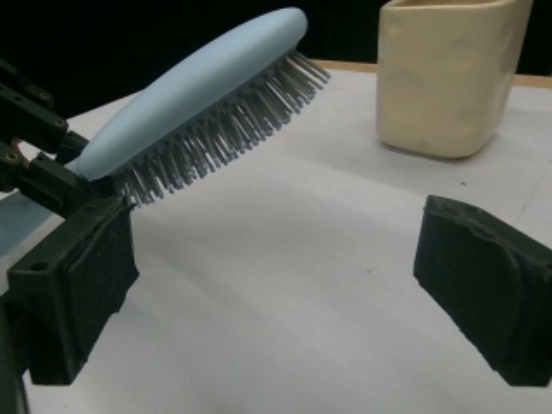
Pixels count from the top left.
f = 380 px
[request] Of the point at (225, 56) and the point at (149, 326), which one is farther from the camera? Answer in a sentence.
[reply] The point at (149, 326) is deeper.
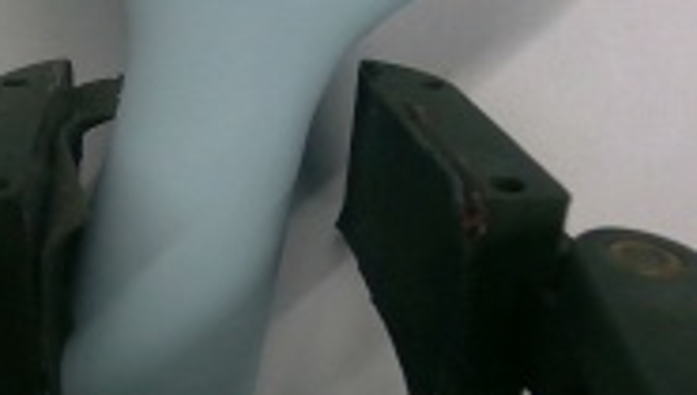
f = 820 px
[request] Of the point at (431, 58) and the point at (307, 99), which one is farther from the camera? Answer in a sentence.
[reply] The point at (431, 58) is deeper.
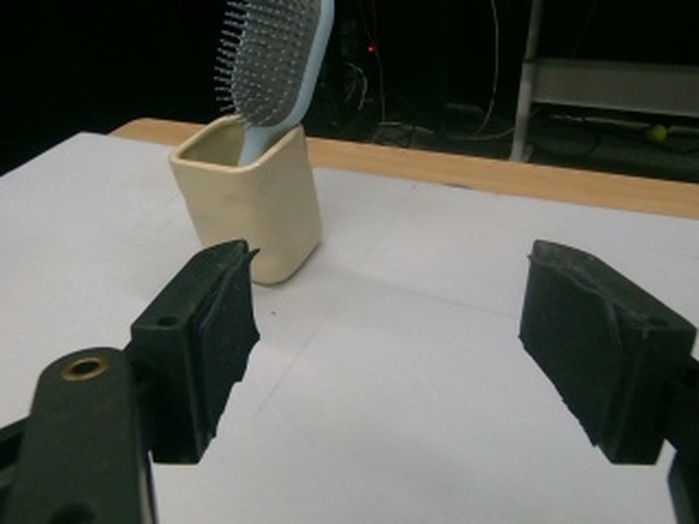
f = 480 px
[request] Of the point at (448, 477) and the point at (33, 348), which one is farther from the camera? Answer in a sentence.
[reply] The point at (33, 348) is deeper.
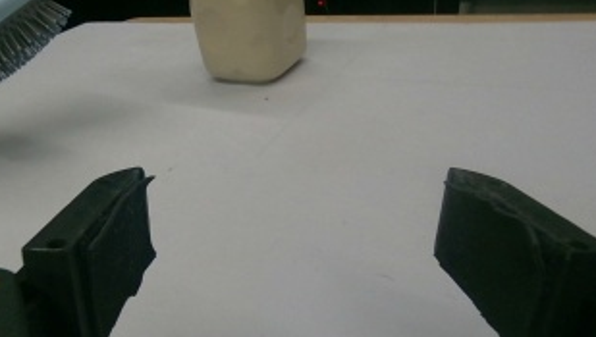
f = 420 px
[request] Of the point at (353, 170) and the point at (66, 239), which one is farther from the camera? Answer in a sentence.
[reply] The point at (353, 170) is deeper.
